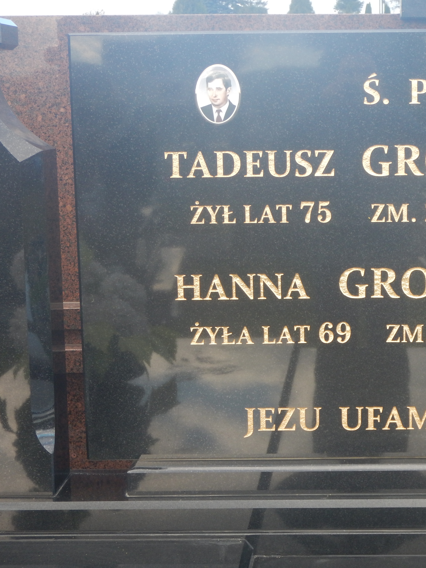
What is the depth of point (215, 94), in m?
2.446
